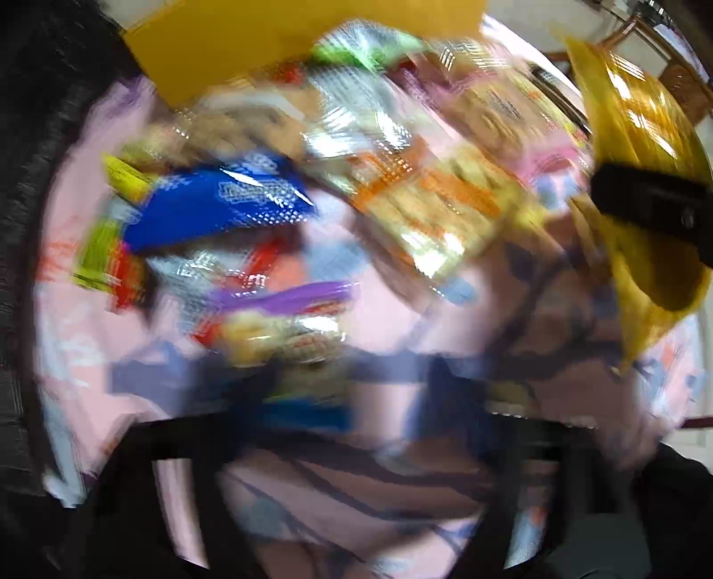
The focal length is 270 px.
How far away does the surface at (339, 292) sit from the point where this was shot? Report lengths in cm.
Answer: 13.6
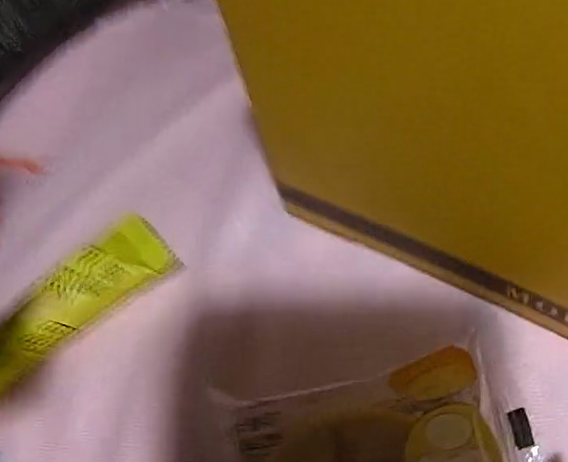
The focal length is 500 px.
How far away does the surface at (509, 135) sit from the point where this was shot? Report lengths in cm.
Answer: 9.3
